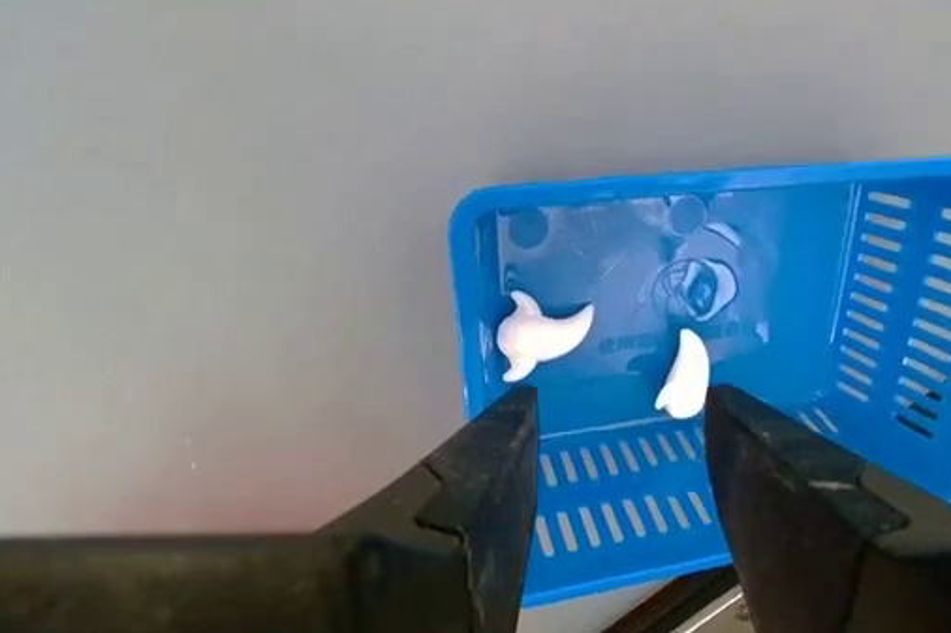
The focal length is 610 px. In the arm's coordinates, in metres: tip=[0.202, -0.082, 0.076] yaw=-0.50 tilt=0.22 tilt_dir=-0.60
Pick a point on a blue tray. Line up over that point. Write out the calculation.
Blue tray: at (944, 320)
Spot straight below the gripper: (534, 278)
Error right in the picture ≈ 0.119 m
Error up in the picture ≈ -0.010 m
Picture right, in the arm's axes = (cos(yaw), sin(yaw)) = (cos(-0.50), sin(-0.50)) = (0.878, -0.479)
Picture up, in the arm's axes = (-sin(yaw), cos(yaw)) = (0.479, 0.878)
Move = error right × picture right + error up × picture up = 0.119 × (0.878, -0.479) + (-0.010) × (0.479, 0.878) = (0.100, -0.066) m
Goal = tip + move = (0.202, -0.082) + (0.100, -0.066) = (0.302, -0.148) m
Length of the move = √(0.100² + (-0.066)²) = 0.120 m
Lined up to begin with (within 0.02 m)? 0.120 ≥ 0.02, so no
